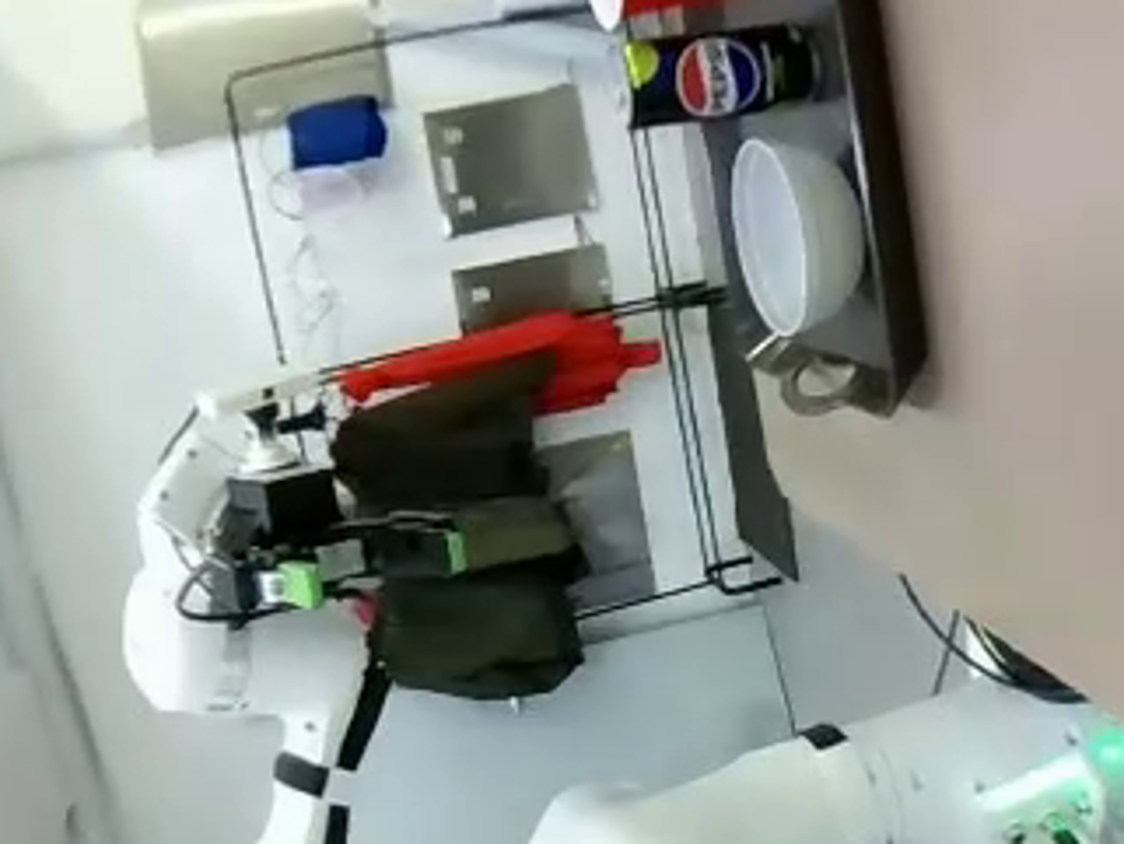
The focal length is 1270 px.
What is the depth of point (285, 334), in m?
3.622
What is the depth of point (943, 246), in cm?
61.2
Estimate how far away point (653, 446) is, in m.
4.142
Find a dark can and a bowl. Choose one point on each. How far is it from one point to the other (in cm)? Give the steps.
Dark can: at (688, 78), depth: about 66.3 cm
Bowl: at (796, 211), depth: about 64.9 cm
Difference across the image: about 9.9 cm
Depth difference = 66.3 - 64.9 = 1.4 cm
Straight-line distance = sqrt(difference across the image^2 + depth difference^2) = sqrt(9.9^2 + 1.4^2) = 10.0 cm
